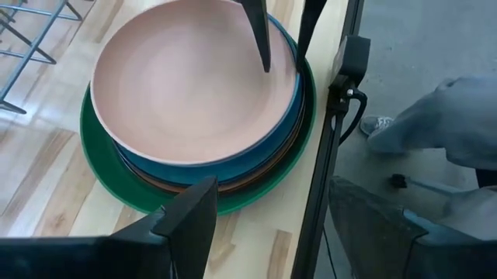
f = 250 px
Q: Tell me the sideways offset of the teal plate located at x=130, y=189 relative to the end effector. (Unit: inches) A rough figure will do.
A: left 5 inches
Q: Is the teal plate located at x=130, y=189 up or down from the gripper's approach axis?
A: down
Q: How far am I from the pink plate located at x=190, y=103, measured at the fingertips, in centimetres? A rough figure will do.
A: 17 centimetres
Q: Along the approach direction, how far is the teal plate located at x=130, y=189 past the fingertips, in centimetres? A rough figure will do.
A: 12 centimetres
